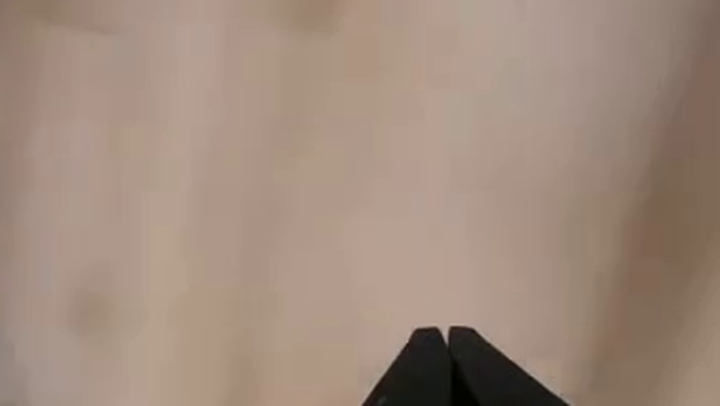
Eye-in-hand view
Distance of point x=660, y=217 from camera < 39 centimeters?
Yes

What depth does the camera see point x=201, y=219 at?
26.6 centimeters

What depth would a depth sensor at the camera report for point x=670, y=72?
19.7 centimeters

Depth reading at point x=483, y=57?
21.8 centimeters

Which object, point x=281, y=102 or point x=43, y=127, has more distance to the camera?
Point x=43, y=127

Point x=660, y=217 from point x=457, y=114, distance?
7.0 centimeters

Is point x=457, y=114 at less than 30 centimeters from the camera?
Yes

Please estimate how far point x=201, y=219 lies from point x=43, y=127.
8.6 centimeters

